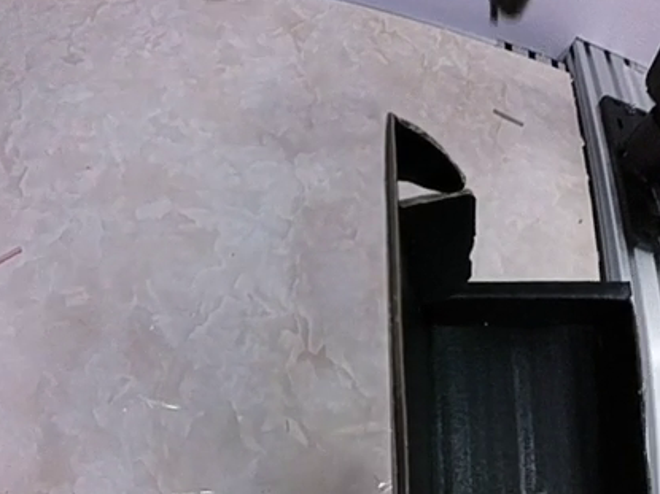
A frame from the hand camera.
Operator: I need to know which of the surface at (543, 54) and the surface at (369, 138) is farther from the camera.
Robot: the surface at (543, 54)
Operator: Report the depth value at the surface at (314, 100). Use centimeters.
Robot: 45.5cm
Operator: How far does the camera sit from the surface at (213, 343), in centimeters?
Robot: 32.3cm
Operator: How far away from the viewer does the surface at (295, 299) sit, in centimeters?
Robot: 34.9cm
